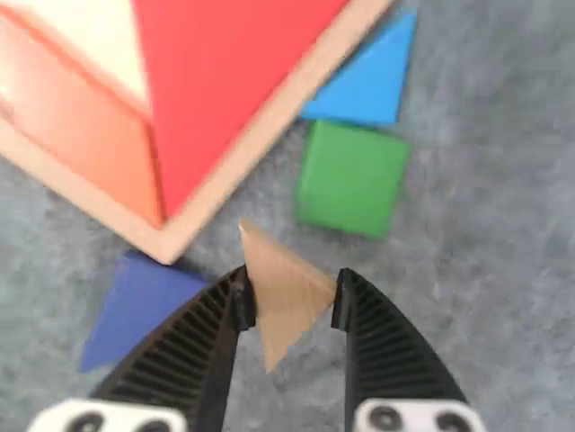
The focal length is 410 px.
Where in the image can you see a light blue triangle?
(368, 76)

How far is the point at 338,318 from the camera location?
11.2cm

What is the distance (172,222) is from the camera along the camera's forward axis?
0.469ft

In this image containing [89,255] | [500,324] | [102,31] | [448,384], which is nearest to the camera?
[448,384]

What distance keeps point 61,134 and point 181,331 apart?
75 mm

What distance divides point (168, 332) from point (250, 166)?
0.216 feet

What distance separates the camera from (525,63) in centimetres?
15.8

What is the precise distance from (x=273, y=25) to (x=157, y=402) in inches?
4.36

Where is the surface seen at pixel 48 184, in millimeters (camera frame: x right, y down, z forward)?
(-76, -9, 132)

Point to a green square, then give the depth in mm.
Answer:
(350,178), 149 mm

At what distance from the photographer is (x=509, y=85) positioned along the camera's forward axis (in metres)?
0.16

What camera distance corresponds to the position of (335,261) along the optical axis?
0.551ft

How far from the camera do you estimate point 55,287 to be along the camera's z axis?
0.15m

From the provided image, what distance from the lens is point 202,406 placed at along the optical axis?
0.265 feet

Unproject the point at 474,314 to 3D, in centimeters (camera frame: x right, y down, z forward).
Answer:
(8.8, 4.7, 18.7)

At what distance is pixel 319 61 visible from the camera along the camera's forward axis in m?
0.14

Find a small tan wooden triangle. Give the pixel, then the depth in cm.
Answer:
[279, 290], 12.2 cm

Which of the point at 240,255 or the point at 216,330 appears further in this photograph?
the point at 240,255

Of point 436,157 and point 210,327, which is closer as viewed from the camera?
point 210,327
